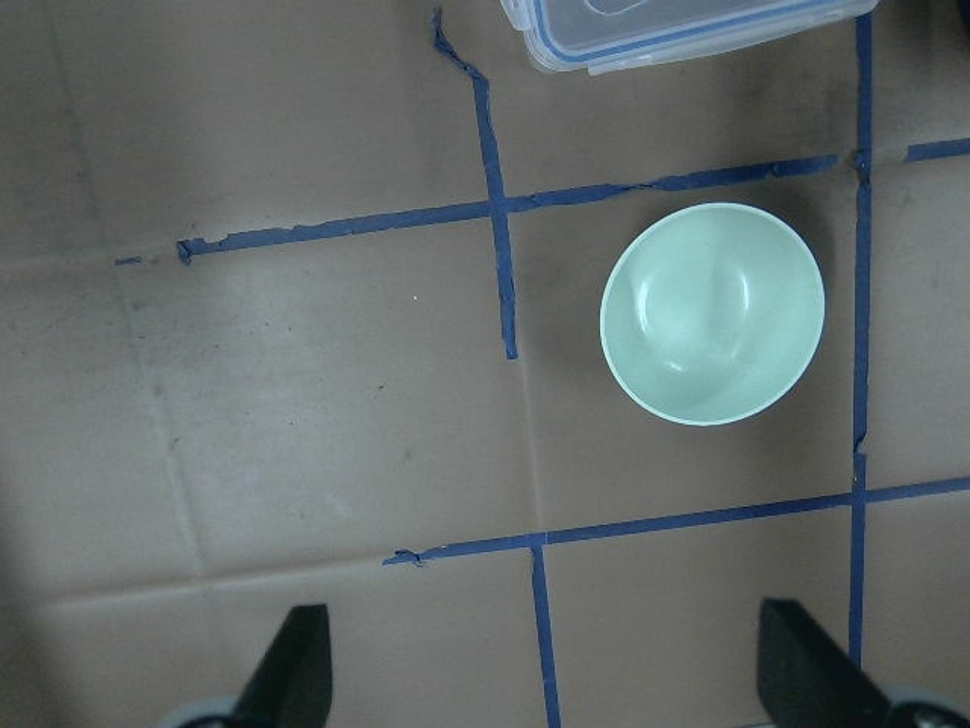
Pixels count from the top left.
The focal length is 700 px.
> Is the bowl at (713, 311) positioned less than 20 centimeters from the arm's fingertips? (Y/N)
N
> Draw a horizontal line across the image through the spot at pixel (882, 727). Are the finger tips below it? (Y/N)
N
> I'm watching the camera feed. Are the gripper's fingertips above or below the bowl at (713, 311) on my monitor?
below
